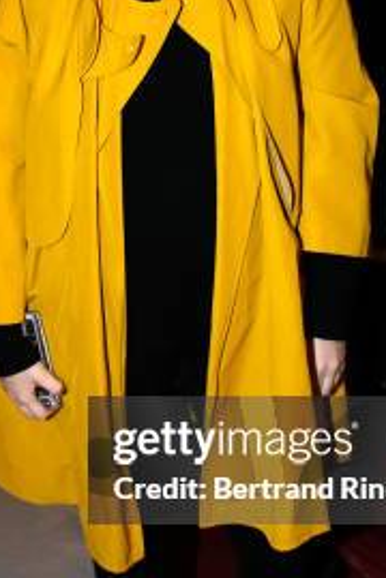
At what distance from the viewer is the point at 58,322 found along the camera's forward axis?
1.64 m

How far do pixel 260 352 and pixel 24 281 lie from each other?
0.35 meters

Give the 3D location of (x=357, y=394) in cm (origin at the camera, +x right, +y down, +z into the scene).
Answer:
(34, 22, 234)

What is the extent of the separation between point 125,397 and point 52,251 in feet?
0.79

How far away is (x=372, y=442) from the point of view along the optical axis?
243 centimetres

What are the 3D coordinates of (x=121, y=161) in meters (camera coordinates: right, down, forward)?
(-0.10, -0.17, 1.50)

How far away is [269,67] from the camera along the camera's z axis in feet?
4.96

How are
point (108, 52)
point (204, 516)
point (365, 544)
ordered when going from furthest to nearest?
point (365, 544), point (204, 516), point (108, 52)

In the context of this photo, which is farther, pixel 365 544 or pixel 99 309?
pixel 365 544

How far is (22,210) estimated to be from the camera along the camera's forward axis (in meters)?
1.61

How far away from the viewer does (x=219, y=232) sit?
1539mm

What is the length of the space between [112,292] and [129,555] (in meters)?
0.42

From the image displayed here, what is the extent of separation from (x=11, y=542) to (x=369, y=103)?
4.55 ft

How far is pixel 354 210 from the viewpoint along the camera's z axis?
5.37 feet

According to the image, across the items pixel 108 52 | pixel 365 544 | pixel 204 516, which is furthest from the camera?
pixel 365 544

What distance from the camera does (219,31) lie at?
1477 mm

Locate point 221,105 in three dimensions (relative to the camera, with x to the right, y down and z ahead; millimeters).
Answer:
(38, -241, 1490)

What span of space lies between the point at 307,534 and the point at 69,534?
2.96 feet

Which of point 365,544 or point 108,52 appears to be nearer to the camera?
point 108,52

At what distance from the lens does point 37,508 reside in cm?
266

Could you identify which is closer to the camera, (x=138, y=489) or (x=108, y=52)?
(x=108, y=52)

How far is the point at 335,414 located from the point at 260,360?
22 centimetres

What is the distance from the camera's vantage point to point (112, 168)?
1501mm
